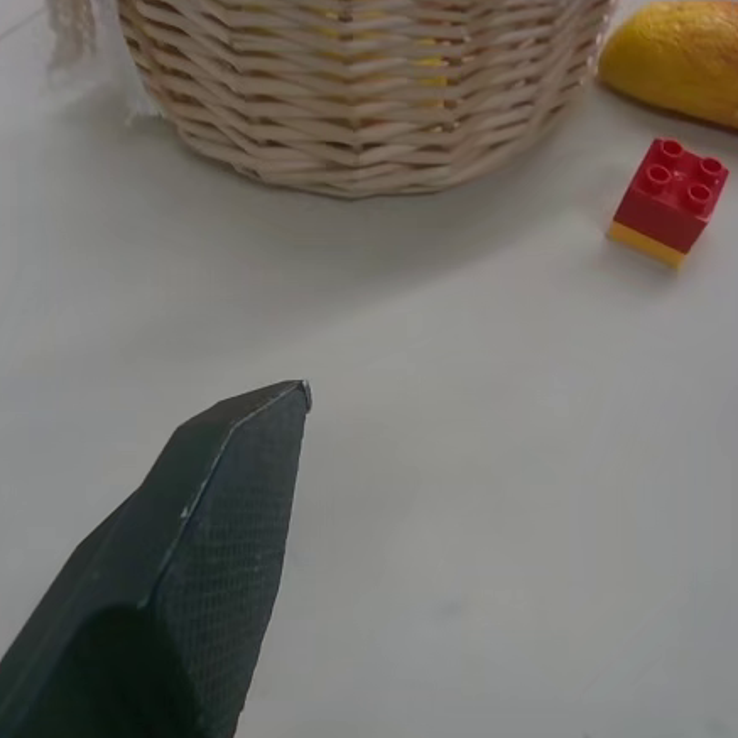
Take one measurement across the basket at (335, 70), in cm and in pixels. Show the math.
Actual span ≈ 16.5 cm
Endpoints: (139, 70), (590, 70)
Span in the image = 590 − 139 = 451 px
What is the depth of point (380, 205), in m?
0.256
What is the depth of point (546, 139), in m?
0.282
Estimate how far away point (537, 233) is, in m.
0.256
